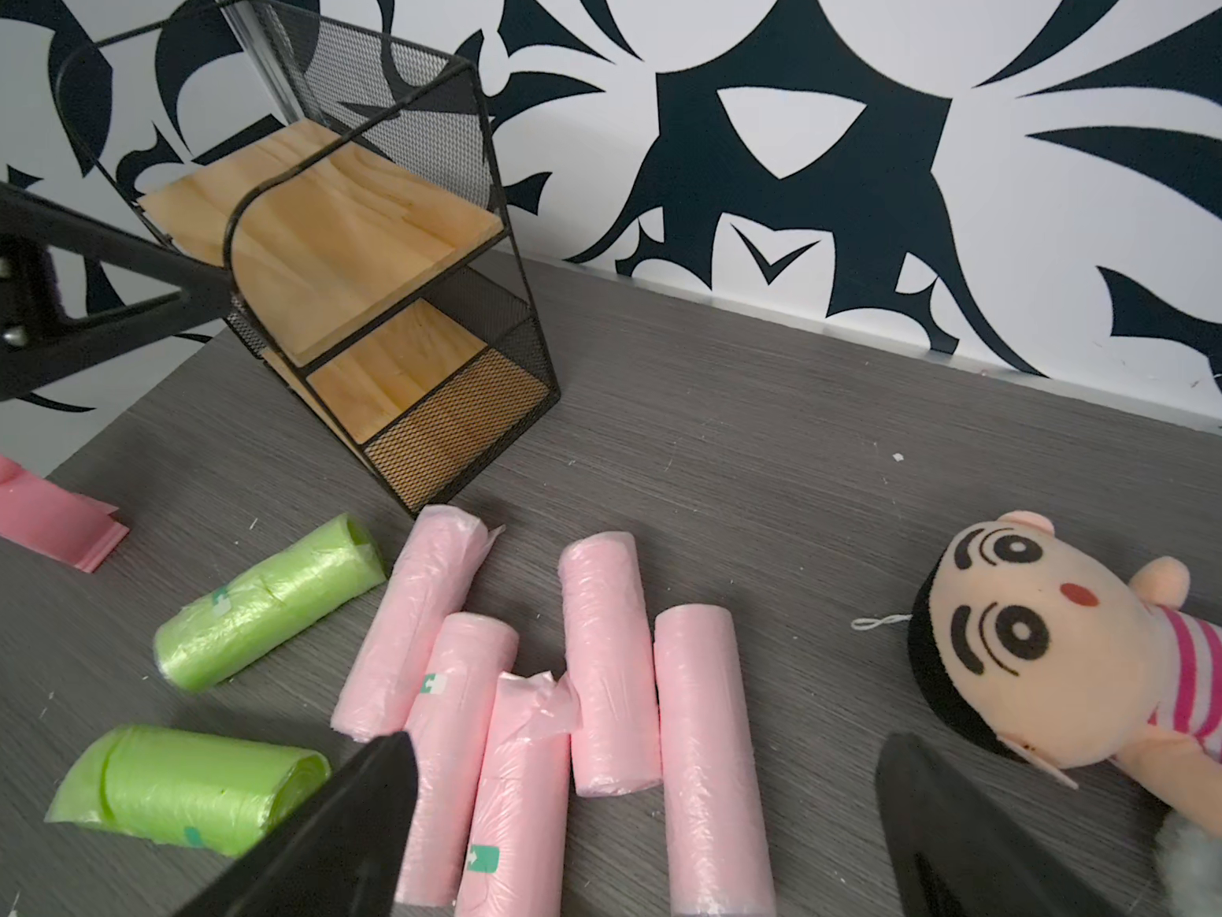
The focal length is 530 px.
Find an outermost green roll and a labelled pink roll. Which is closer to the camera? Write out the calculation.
Outermost green roll: pixel (292, 589), depth ≈ 35.9 cm
Labelled pink roll: pixel (717, 836), depth ≈ 25.4 cm
Comparison: 25.4 < 35.9
Closer: labelled pink roll
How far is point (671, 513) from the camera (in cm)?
40.8
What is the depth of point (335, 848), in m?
0.07
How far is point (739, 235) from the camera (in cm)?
51.0
